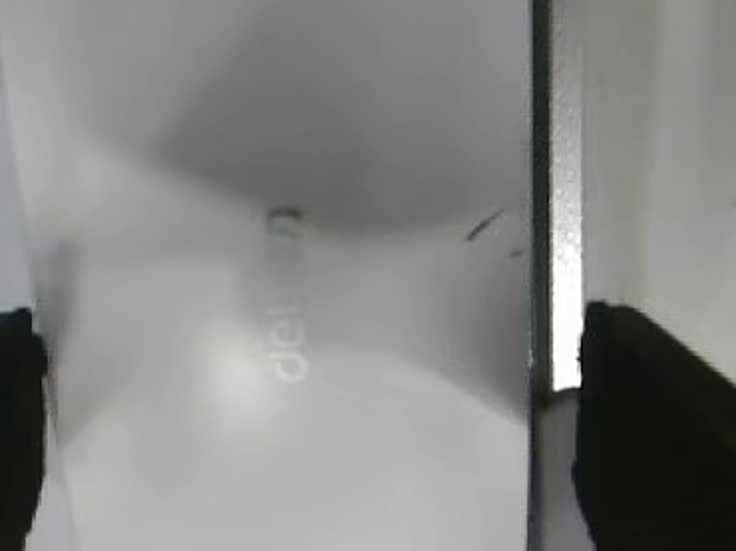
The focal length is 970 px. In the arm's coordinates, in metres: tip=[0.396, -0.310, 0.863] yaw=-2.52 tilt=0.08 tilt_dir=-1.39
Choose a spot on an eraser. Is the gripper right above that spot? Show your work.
Eraser: at (263, 182)
Going straight down, the gripper lands at: (307, 371)
Gap right in the image ≈ -0.005 m
Gap up in the image ≈ 0.026 m
Image right, in the arm's axes = (cos(yaw), sin(yaw)) = (cos(-2.52), sin(-2.52)) = (-0.813, -0.582)
Image up, in the arm's axes = (-sin(yaw), cos(yaw)) = (0.582, -0.813)
Move = gap right × image right + gap up × image up = -0.005 × (-0.813, -0.582) + 0.026 × (0.582, -0.813) = (0.019, -0.018) m
Target = tip + move = (0.396, -0.310) + (0.019, -0.018) = (0.415, -0.328) m
Length of the move = √(0.019² + (-0.018)²) = 0.026 m
Lined up (within 0.02 m)? 0.026 ≥ 0.02, so no
